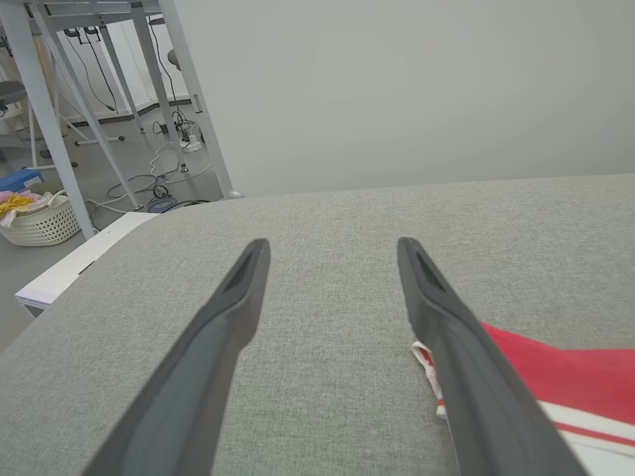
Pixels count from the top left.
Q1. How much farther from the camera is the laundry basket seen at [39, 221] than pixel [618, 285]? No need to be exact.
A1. 879 millimetres

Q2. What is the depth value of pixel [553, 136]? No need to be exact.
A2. 547 millimetres

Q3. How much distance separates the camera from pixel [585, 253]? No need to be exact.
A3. 253 millimetres

